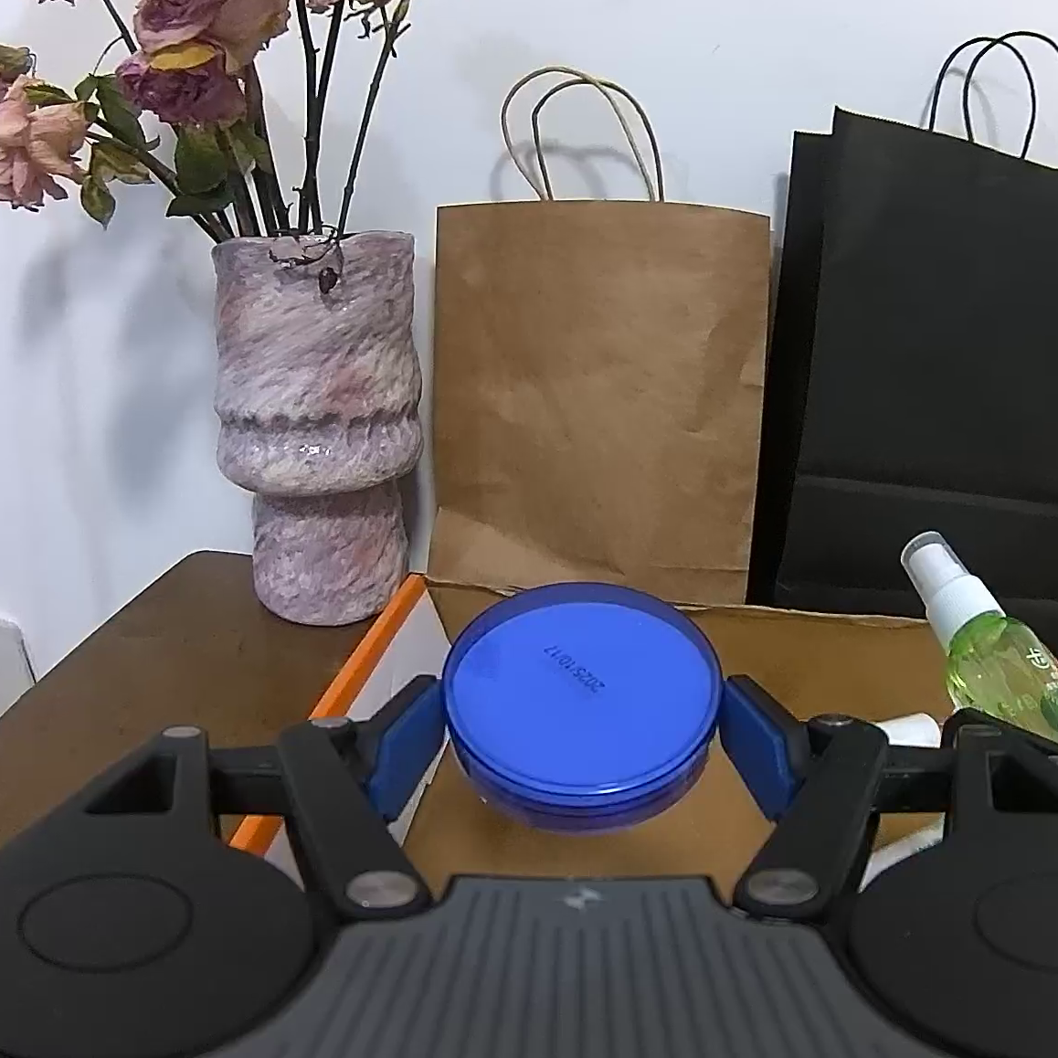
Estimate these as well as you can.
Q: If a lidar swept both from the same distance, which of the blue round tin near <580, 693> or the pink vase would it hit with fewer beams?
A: the blue round tin
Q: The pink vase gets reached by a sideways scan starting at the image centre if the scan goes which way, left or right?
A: left
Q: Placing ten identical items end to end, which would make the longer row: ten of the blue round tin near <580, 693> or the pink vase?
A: the pink vase
